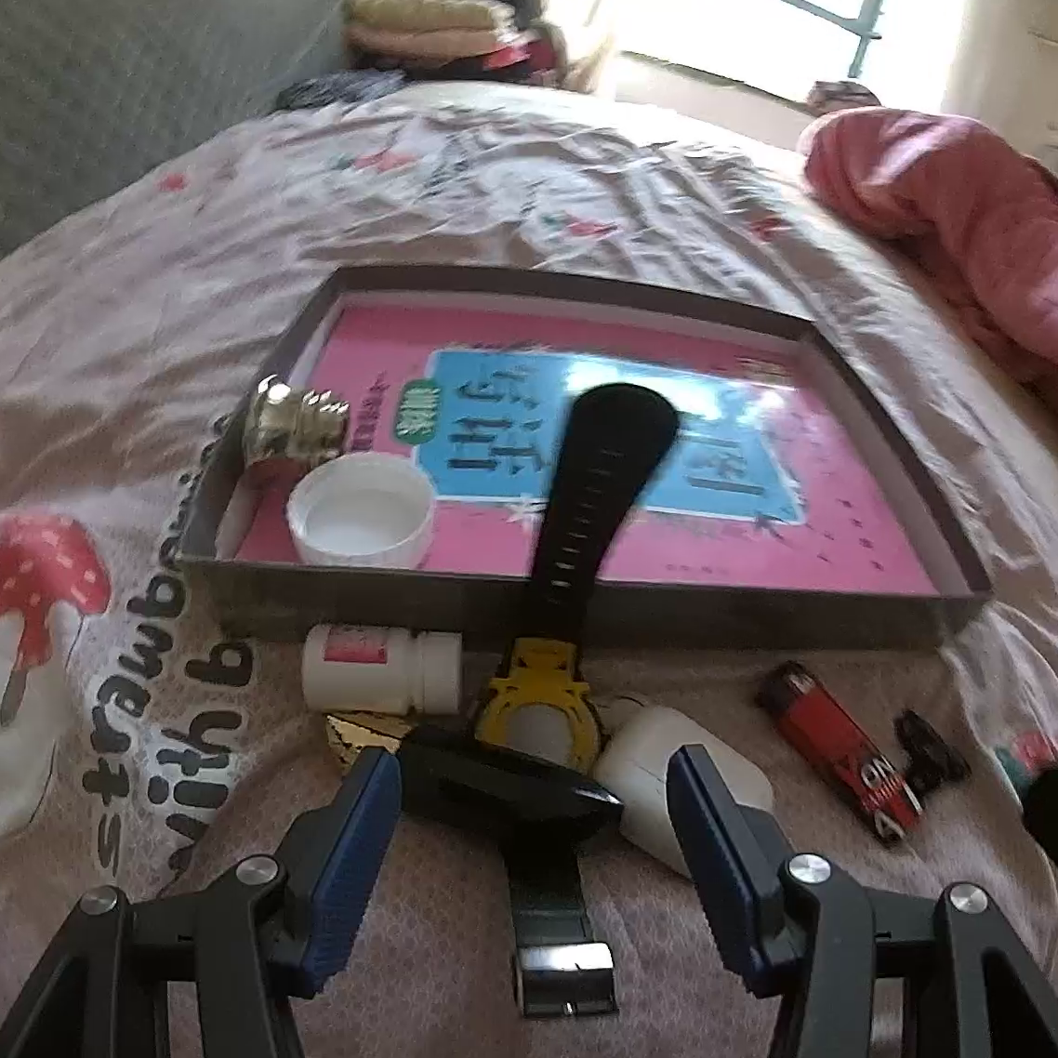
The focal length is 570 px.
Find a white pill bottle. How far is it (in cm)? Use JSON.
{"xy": [380, 667], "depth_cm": 15.7}
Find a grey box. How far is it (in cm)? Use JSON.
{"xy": [760, 617], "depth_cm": 17.6}
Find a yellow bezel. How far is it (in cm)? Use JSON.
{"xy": [538, 692], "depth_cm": 17.0}
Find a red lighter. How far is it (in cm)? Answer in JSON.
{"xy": [840, 750], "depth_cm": 17.5}
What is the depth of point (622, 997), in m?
0.13
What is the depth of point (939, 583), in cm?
21.3
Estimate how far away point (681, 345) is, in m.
0.31
